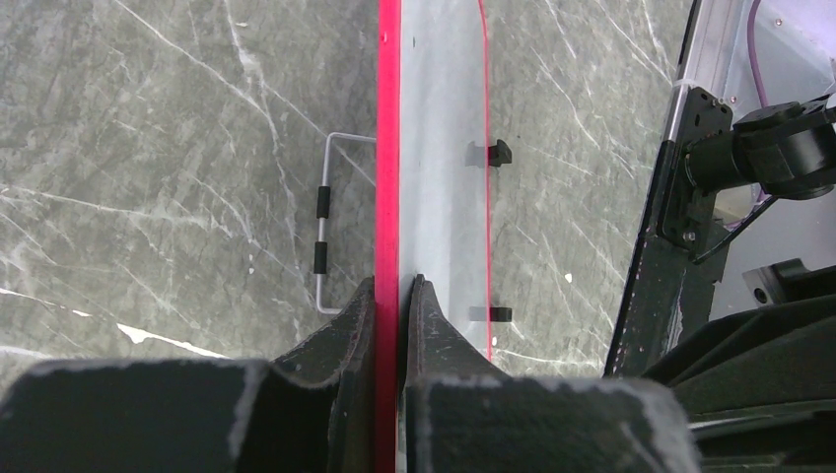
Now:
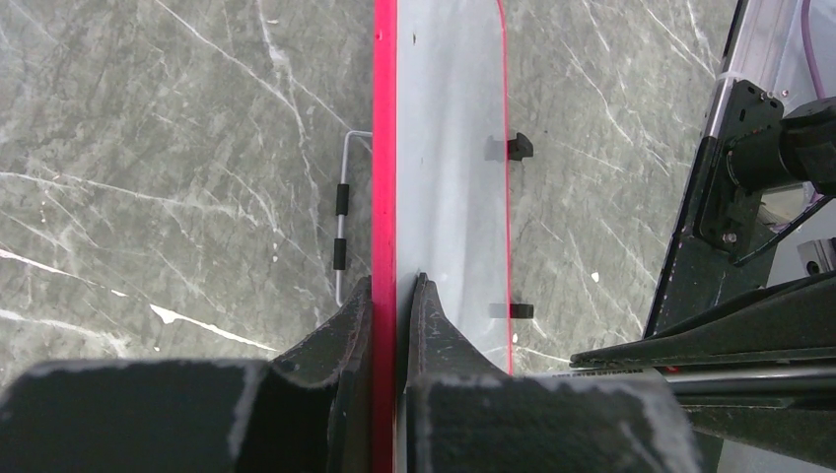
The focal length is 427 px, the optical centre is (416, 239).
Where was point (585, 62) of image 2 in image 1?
[553, 68]
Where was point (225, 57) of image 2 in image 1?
[192, 61]
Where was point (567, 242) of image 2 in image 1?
[541, 245]
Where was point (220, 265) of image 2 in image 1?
[193, 279]
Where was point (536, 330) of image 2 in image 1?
[514, 332]
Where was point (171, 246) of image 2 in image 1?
[138, 261]
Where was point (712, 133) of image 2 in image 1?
[670, 137]
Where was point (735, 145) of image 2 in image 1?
[692, 148]
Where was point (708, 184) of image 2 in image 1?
[669, 186]
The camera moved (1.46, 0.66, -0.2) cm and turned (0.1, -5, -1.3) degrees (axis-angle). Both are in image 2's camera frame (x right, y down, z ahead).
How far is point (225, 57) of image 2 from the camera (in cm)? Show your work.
Same point in image 1: (192, 61)
Lens distortion: small
With the camera's turn undone = (192, 61) rotated by (-0.1, 5, 1.3) degrees = (242, 65)
Shift in x = 242 - 225 = 17 px
Pixels from centre = 242 - 416 = -174 px
Depth = (focal length · move right - pixels from centre · move ahead) / shift = (427 · 1.46 - (-174) · (-0.2)) / 17 = (623.42 - 34.8) / 17 = 588.62 / 17 = 34.6 cm
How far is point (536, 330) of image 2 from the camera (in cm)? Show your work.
Same point in image 1: (514, 332)
Lens distortion: small
With the camera's turn undone = (514, 332) rotated by (-0.1, 5, 1.3) degrees = (552, 338)
Shift in x = 552 - 536 = 16 px
Pixels from centre = 552 - 416 = 136 px
Depth = (focal length · move right - pixels from centre · move ahead) / shift = (427 · 1.46 - 136 · (-0.2)) / 16 = (623.42 - (-27.2)) / 16 = 650.62 / 16 = 40.7 cm
